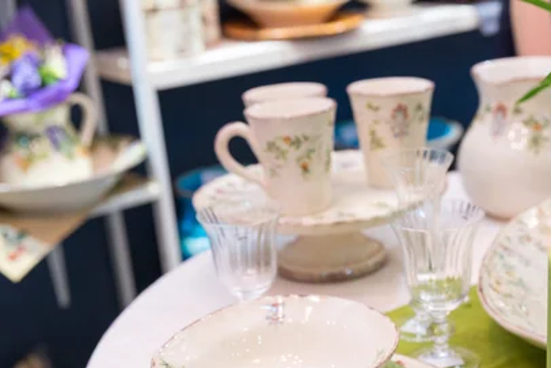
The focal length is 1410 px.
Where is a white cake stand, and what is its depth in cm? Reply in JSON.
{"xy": [323, 230], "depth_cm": 140.0}
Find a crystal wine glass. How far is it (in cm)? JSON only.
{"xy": [415, 190], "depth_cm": 136.3}
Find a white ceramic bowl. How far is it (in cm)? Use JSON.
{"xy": [278, 364], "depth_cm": 114.7}
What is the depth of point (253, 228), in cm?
129.5
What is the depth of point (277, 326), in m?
1.162
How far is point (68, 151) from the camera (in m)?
2.000
